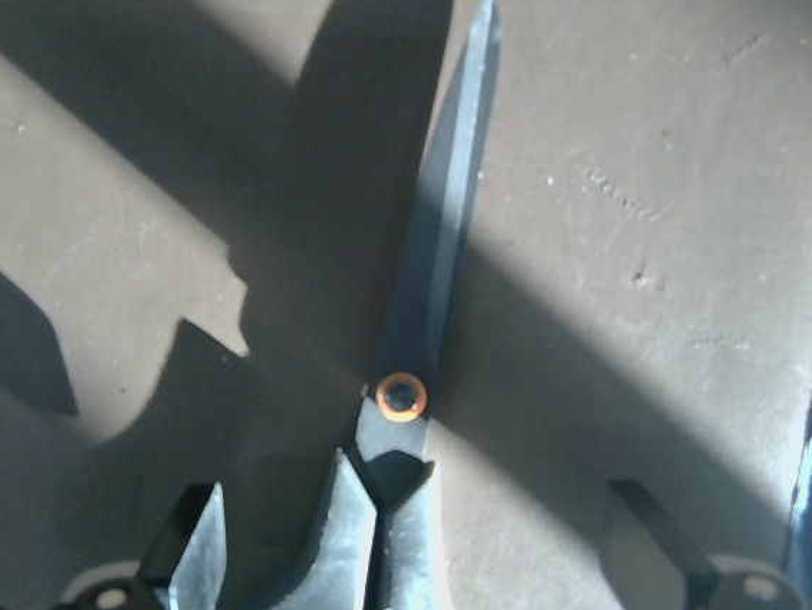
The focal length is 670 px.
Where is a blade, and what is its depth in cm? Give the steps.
Location: (424, 292)
Edge pixels: (410, 225), (464, 236)
Size in pixels = √((464 - 410)² + (236 - 225)²) = 55 px
True size ≈ 1.1 cm
Distance = focal length × true size / size in pixels = 670 × 1.1 / 55 = 13.4 cm
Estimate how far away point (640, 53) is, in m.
0.14
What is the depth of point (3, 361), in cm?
15.1
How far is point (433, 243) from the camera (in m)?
0.14
